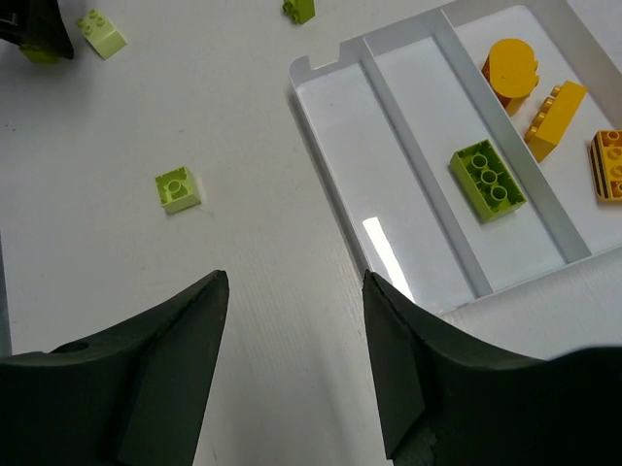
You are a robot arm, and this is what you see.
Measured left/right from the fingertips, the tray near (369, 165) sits 5.9 cm to the right.
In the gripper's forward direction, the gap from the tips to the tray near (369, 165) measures 19.6 cm.
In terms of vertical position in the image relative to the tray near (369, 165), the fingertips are further down.
